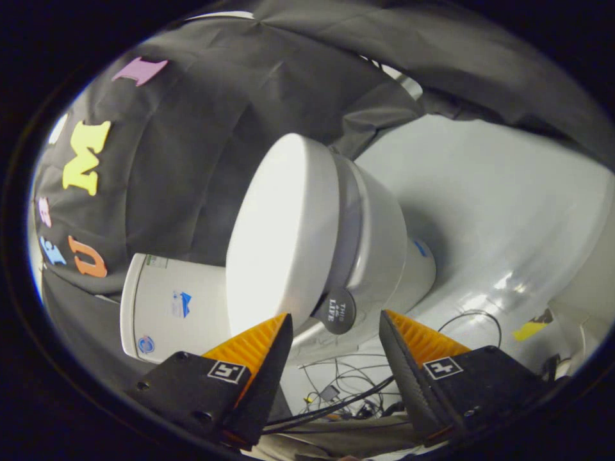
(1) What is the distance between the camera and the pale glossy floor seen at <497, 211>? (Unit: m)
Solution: 0.363
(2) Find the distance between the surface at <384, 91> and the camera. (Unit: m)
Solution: 0.669
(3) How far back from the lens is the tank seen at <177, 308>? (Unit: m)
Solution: 0.407
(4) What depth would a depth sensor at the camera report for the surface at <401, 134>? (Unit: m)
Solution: 0.733
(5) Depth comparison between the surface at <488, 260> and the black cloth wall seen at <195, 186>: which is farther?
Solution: black cloth wall seen at <195, 186>
